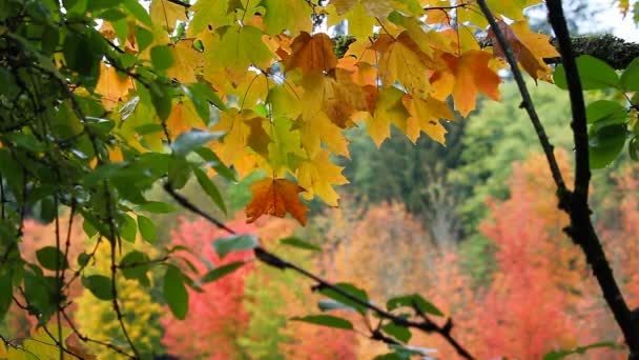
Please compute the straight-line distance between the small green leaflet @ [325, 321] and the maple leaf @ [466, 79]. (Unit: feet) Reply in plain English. Taking depth into account, the small green leaflet @ [325, 321] and the maple leaf @ [466, 79] are 2.5 ft apart.
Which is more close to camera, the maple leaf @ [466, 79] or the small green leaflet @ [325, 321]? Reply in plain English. Between the maple leaf @ [466, 79] and the small green leaflet @ [325, 321], the one closer to the camera is the small green leaflet.
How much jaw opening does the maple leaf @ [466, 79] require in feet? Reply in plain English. Edge to edge, the maple leaf @ [466, 79] spans 0.3 ft.
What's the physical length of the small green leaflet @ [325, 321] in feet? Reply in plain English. The length of the small green leaflet @ [325, 321] is about 0.2 ft.
